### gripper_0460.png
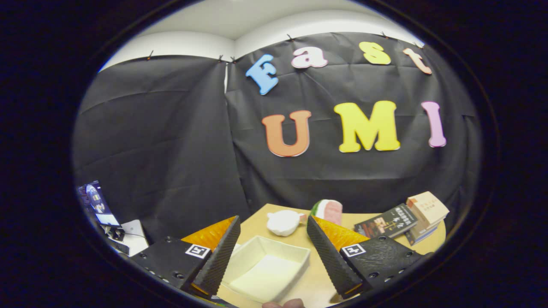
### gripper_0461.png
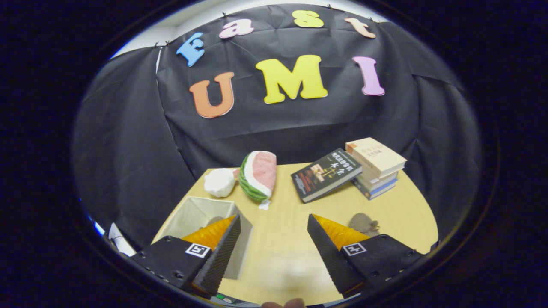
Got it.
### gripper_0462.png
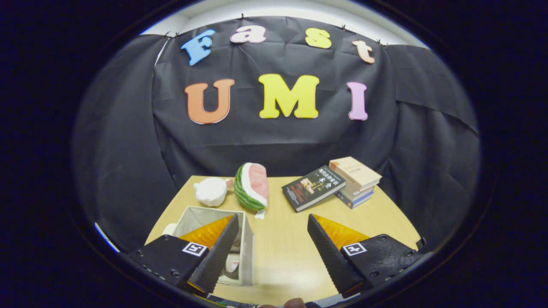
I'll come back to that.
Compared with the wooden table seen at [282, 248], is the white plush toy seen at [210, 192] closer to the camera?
No
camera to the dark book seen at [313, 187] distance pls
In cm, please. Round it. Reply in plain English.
The dark book seen at [313, 187] appears at a camera distance of 59 centimeters.
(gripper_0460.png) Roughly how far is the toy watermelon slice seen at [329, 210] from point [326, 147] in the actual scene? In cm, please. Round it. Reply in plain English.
The toy watermelon slice seen at [329, 210] and point [326, 147] sit about 40 centimeters from each other.
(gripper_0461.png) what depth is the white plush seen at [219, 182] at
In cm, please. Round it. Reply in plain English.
The depth at the white plush seen at [219, 182] is 53 centimeters.
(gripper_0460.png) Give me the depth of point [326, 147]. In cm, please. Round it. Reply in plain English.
Point [326, 147] lies at roughly 75 centimeters from the camera.
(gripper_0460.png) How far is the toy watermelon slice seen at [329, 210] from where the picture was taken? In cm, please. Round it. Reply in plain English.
The toy watermelon slice seen at [329, 210] sits 51 centimeters from the camera.
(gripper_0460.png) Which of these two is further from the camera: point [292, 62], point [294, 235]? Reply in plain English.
Depth comparison of point [292, 62] and point [294, 235]: the farther is point [292, 62].
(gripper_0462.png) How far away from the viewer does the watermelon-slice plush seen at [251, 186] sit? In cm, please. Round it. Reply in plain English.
From the lens, the watermelon-slice plush seen at [251, 186] is about 53 centimeters away.
